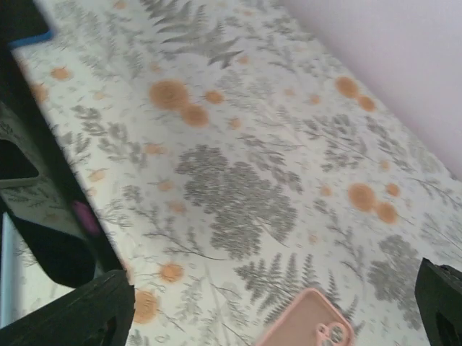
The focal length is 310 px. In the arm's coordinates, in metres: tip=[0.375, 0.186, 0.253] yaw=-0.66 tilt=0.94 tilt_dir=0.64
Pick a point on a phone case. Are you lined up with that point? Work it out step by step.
Phone case: at (312, 324)
Where the gripper would land, going straight down: (198, 310)
Offset right in the image: about 0.120 m
Offset up in the image: about -0.011 m
Image right, in the arm's axes = (cos(yaw), sin(yaw)) = (cos(-0.66), sin(-0.66)) = (0.790, -0.613)
Image up, in the arm's axes = (-sin(yaw), cos(yaw)) = (0.613, 0.790)
Move = offset right * image right + offset up * image up = 0.120 * (0.790, -0.613) + (-0.011) * (0.613, 0.790) = (0.088, -0.082) m
New position = tip + move = (0.375, 0.186) + (0.088, -0.082) = (0.463, 0.104) m
Length of the move = sqrt(0.088^2 + (-0.082)^2) = 0.120 m
Lined up (within 0.02 m)? 0.120 >= 0.02, so no
